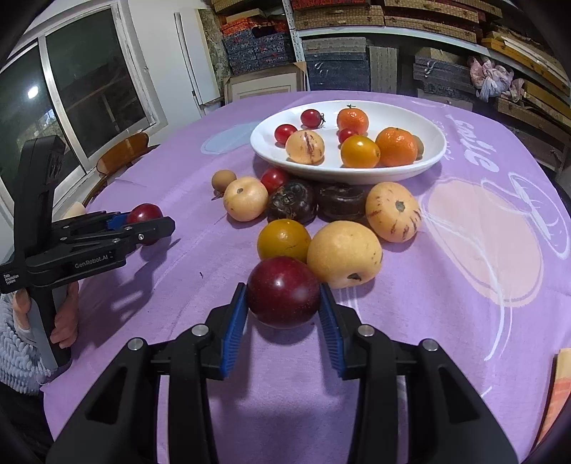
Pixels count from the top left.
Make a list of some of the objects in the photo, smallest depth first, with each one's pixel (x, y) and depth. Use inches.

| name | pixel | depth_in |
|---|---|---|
| yellow pear | [342, 254] | 4.6 |
| dark brown water chestnut | [338, 201] | 6.6 |
| dark brown water chestnut | [296, 200] | 7.2 |
| small brown longan | [220, 180] | 9.4 |
| white oval plate | [381, 116] | 11.8 |
| brown wooden chair | [123, 155] | 32.1 |
| blue patterned box | [344, 56] | 37.2 |
| blue patterned box | [345, 67] | 39.2 |
| blue patterned box | [349, 85] | 42.5 |
| blue patterned box | [271, 61] | 46.8 |
| blue patterned box | [249, 53] | 47.2 |
| blue patterned box | [238, 68] | 52.2 |

